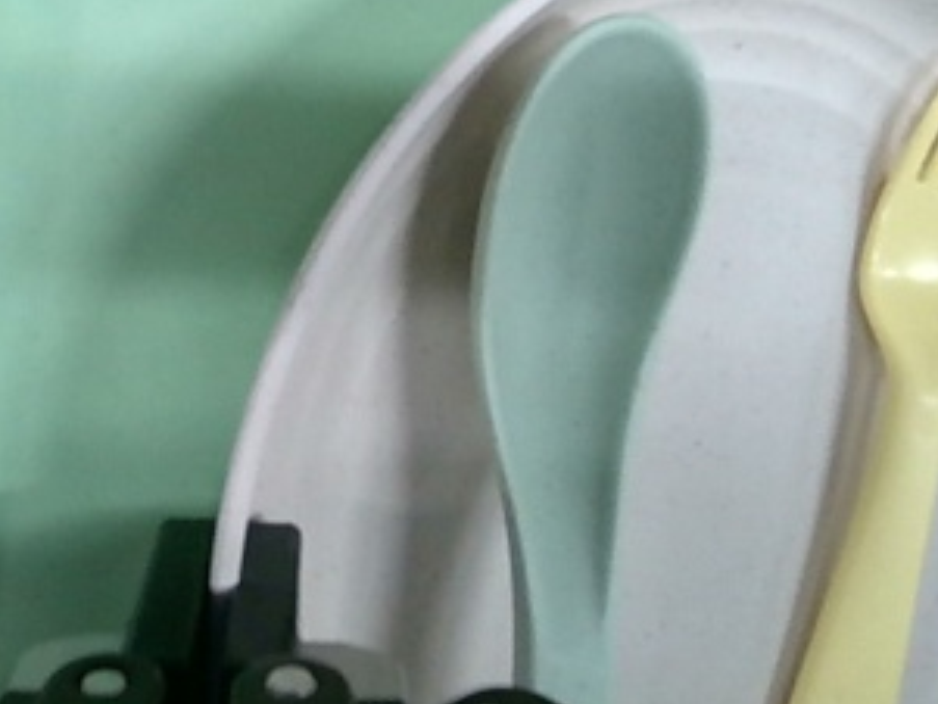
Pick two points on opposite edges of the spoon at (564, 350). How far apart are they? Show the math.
Actual span ≈ 7.8 cm
Edge pixels: (517, 604), (627, 19)
Span in the image = √((627 - 517)² + (604 - 19)²) = 595 px
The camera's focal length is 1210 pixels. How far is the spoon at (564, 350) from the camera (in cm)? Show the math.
Depth = focal length · actual span / span in the image = 1210 · 7.8 / 595 = 15.9 cm
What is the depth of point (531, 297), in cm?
15.4
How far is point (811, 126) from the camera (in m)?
0.180
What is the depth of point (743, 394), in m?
0.183
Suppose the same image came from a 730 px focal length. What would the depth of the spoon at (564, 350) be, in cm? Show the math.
Depth = focal length · actual span / span in the image = 730 · 7.8 / 595 = 9.6 cm
